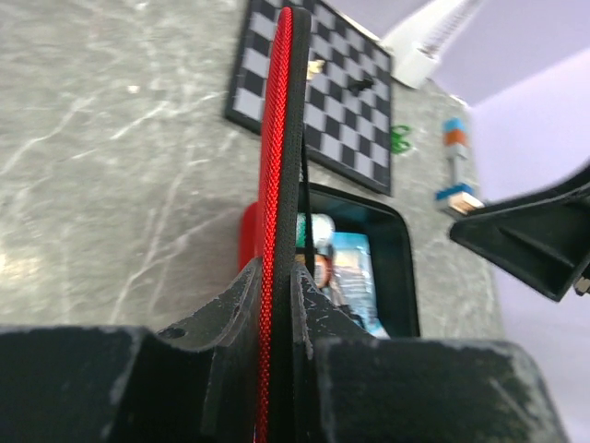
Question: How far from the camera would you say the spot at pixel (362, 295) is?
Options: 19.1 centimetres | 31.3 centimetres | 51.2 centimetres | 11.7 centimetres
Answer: 51.2 centimetres

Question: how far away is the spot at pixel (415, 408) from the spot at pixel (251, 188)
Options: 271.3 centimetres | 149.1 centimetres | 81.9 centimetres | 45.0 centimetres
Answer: 45.0 centimetres

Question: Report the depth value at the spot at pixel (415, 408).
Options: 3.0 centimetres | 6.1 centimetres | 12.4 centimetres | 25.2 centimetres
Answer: 3.0 centimetres

